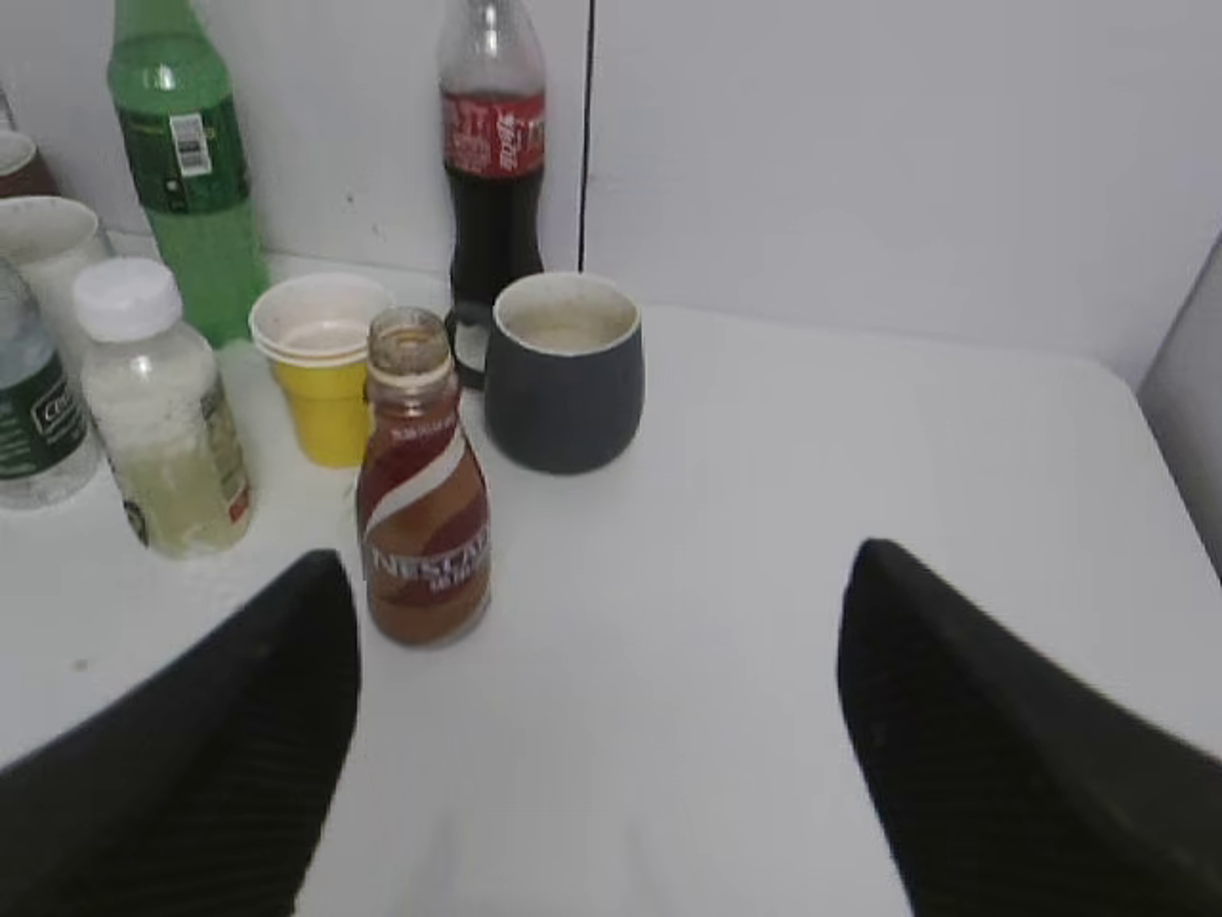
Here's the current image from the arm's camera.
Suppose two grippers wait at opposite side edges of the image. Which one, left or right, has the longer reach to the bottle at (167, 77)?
right

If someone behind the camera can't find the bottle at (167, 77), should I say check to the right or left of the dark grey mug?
left

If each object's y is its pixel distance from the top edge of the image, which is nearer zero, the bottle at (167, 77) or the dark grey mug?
the bottle

